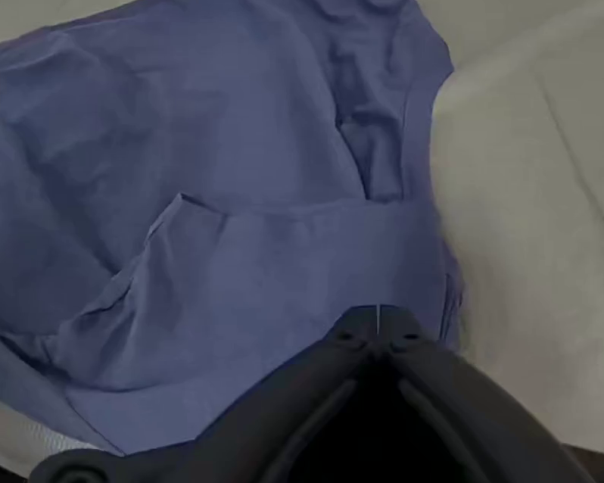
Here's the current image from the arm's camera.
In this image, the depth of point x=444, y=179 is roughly 24.3 cm.
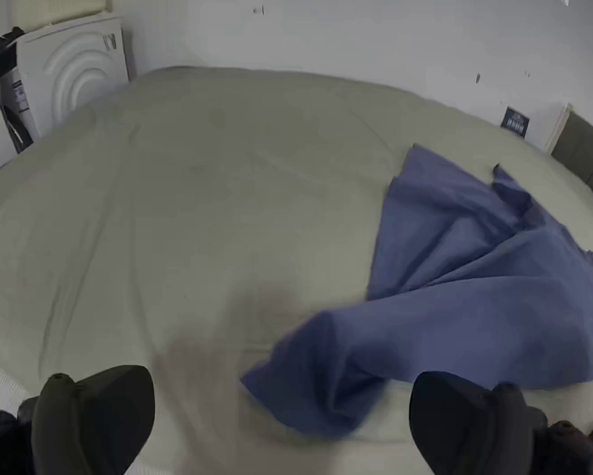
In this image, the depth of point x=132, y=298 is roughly 17.2 cm.
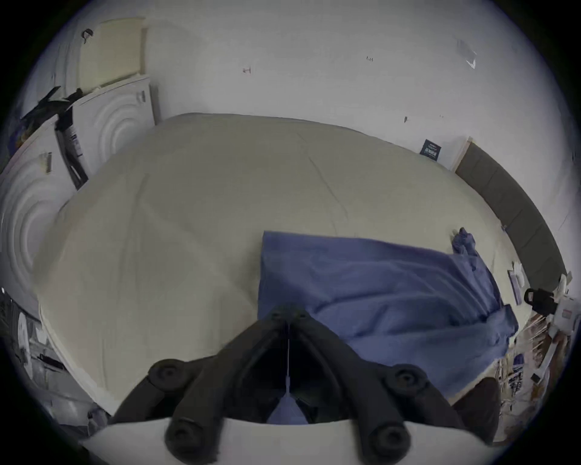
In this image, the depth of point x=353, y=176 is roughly 42.6 cm.
